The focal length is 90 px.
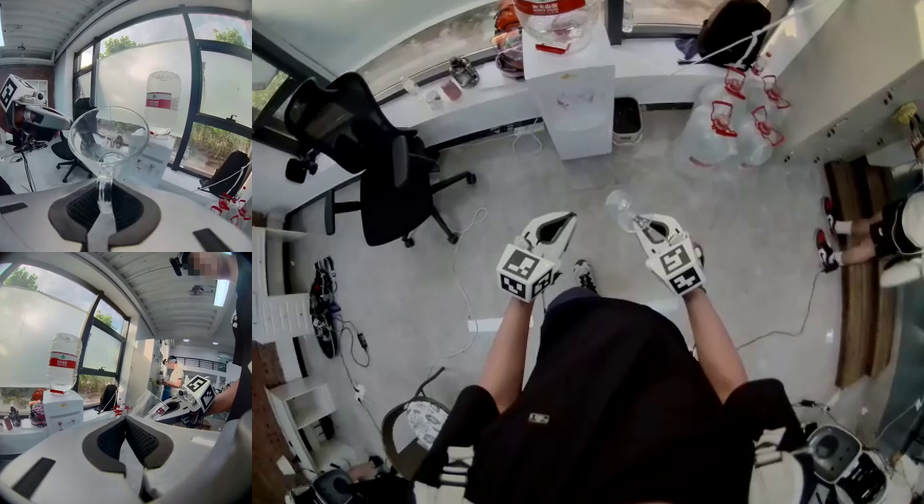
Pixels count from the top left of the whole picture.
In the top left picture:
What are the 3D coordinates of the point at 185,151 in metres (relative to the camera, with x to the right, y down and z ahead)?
(0.723, 0.289, 0.985)

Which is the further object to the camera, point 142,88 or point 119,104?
point 119,104

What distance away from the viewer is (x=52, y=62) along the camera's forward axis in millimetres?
2091

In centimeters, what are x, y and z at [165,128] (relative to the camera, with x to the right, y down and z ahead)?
(27.7, 1.8, 62.5)

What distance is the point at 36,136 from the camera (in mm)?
157

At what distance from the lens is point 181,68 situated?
95.1cm

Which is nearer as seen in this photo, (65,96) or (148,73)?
(148,73)

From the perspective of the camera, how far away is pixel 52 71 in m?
2.276

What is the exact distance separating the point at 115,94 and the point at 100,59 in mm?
915

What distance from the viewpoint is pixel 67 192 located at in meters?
0.052

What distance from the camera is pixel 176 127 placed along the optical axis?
106.3 cm

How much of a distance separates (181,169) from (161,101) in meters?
0.939

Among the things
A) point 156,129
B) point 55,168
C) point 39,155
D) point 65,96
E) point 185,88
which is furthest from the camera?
point 65,96

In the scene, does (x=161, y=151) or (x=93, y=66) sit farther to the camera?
(x=93, y=66)

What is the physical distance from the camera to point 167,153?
557 mm

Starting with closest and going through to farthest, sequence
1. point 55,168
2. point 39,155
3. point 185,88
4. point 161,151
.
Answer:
point 161,151 → point 185,88 → point 55,168 → point 39,155

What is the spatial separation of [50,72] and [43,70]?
26.1 cm

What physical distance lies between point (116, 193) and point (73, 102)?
9.224ft

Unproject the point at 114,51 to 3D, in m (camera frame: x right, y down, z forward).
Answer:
(-0.156, -1.386, 1.425)

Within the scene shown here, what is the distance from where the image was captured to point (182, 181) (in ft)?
2.694

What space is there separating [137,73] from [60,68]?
2.506m

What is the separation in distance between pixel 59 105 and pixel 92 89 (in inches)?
61.48

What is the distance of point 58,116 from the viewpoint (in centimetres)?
14.6
